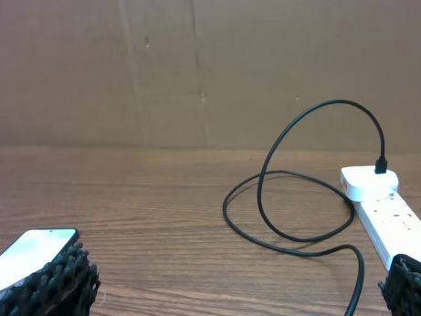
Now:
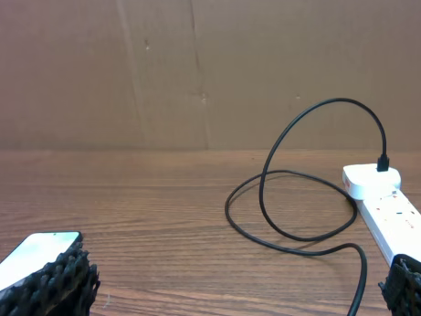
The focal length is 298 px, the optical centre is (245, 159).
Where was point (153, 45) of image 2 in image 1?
[153, 43]
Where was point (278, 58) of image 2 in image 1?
[278, 59]
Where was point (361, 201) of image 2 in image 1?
[358, 203]
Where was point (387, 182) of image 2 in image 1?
[385, 184]
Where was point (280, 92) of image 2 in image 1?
[280, 93]
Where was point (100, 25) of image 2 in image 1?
[100, 21]
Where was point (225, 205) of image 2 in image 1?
[222, 205]
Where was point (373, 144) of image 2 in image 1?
[371, 146]
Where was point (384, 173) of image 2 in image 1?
[382, 176]
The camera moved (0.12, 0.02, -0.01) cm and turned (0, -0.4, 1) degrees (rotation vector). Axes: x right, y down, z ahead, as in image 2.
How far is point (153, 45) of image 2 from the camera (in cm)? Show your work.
In image 1: (153, 43)
Lens distortion: small
With the camera's turn undone = (153, 43) rotated by (0, 0.4, -1) degrees = (153, 45)
Shift in x = 153 - 153 = 0 px, too small to triangulate
Depth by eye ~ 58.2 cm
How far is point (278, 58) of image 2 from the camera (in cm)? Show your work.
In image 1: (278, 59)
Lens distortion: small
With the camera's turn undone = (278, 59) rotated by (0, 0.4, -1) degrees = (278, 58)
Shift in x = 278 - 278 = 0 px, too small to triangulate
Depth by eye ~ 56.1 cm
